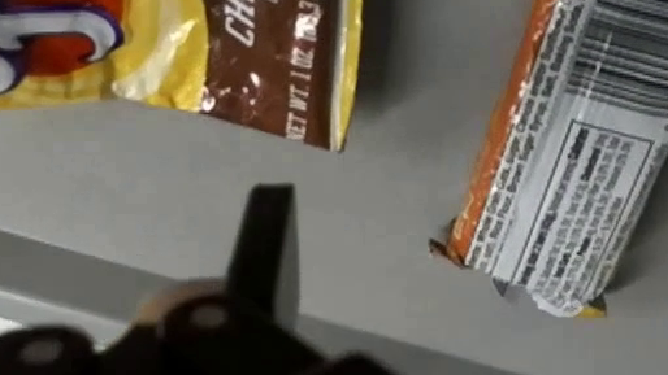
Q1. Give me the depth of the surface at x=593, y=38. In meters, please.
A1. 0.200 meters.

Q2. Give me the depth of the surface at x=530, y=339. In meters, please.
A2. 0.286 meters.

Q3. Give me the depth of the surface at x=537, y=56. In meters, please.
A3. 0.208 meters.

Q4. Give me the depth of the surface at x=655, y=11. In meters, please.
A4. 0.195 meters.

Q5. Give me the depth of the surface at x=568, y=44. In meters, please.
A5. 0.204 meters.

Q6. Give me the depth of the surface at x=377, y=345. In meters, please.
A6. 0.292 meters.

